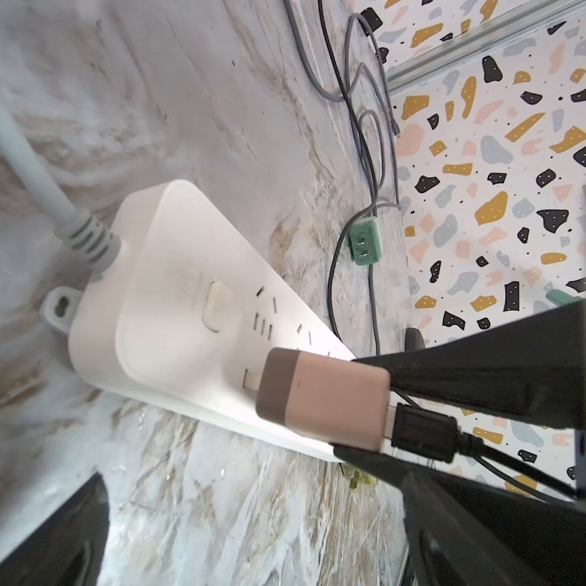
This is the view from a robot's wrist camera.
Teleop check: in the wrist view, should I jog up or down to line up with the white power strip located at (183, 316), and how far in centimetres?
up by 3.4cm
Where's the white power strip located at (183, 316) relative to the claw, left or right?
left
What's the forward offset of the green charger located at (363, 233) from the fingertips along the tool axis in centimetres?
~27.9cm
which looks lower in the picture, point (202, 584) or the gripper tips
point (202, 584)
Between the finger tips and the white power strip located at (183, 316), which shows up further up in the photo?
the white power strip located at (183, 316)
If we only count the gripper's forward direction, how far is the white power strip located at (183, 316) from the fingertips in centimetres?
~3.6cm
